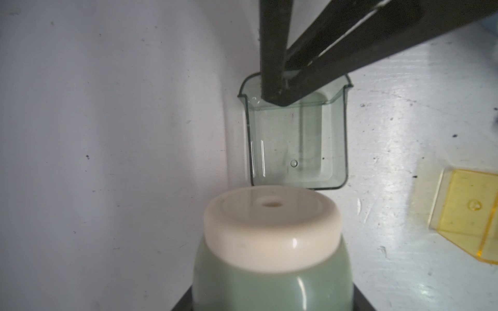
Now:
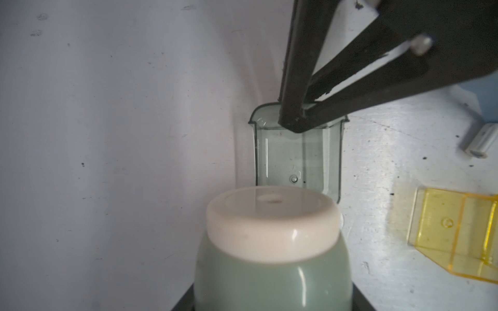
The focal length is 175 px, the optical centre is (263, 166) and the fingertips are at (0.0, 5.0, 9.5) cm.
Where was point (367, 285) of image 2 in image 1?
[384, 269]
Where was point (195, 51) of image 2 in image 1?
[192, 23]
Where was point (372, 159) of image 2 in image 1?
[395, 139]
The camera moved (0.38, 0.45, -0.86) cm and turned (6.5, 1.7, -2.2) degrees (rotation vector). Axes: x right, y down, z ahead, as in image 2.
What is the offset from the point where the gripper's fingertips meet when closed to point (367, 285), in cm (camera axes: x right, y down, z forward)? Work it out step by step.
Same point in image 1: (384, 269)
Lens distortion: small
With the camera's turn undone = (384, 269) rotated by (-6.5, -1.7, 2.2) degrees = (381, 300)
Shift in y = 300 - 285 = 15 px
Pixels from centre = 300 - 166 = 134 px
Depth = (focal length * move down - pixels from centre * move ahead) / shift = (175 * 0.45 - 134 * (-0.86)) / 15 = (78.75 - (-115.24)) / 15 = 193.99 / 15 = 12.9 cm
Right of the camera ~ 7.7 cm
Down from the camera ~ 8.3 cm
From the fingertips = (right, down, depth) - fingertips = (7.7, 8.3, 12.9) - (0.0, 5.0, 9.5) = (7.7, 3.3, 3.4) cm
Between the fingers? no
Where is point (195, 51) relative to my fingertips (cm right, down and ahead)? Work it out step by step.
Same point in image 1: (192, 23)
Lens distortion: small
With the camera's turn undone = (192, 23) rotated by (-6.5, -1.7, 2.2) degrees = (197, 50)
Shift in x = 197 - 195 = 2 px, too small to triangulate
Depth ~ 13.3 cm
Right of the camera ~ -5.2 cm
Down from the camera ~ -8.2 cm
From the fingertips = (right, down, depth) - fingertips = (-5.2, -8.2, 13.3) - (0.0, 5.0, 9.5) = (-5.2, -13.2, 3.8) cm
Between the fingers? no
